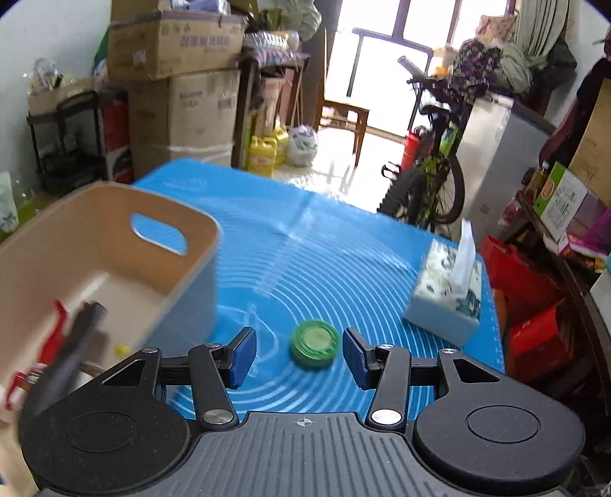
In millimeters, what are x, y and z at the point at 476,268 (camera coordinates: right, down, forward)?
(244, -1, 353)

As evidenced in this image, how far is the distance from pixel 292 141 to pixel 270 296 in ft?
5.050

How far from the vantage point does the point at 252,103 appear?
1211mm

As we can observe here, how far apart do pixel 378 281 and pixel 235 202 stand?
10.52 inches

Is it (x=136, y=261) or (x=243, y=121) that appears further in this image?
(x=243, y=121)

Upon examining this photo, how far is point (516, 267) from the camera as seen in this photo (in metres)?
0.777

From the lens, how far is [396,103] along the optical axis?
2537mm

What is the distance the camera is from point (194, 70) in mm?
738

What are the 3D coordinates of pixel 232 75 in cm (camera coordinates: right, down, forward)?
(-28.7, -77.6, 93.1)

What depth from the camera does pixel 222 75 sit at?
875 mm

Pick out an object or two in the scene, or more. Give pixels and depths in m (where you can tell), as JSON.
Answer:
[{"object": "mat", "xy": [343, 245], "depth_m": 0.428}, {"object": "bicycle", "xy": [431, 171]}, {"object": "green round lid", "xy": [315, 343], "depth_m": 0.273}, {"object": "tissue box", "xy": [447, 298], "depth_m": 0.299}, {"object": "bin", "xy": [115, 245], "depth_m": 0.289}]

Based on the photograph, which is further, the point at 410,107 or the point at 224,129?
the point at 410,107

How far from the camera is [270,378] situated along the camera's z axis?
25.6 cm

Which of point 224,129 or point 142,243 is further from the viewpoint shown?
point 224,129

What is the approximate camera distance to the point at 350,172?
1.831 metres

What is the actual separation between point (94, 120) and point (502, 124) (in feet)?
5.547

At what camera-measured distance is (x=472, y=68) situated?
126.7 centimetres

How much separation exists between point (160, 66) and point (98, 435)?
0.924 meters
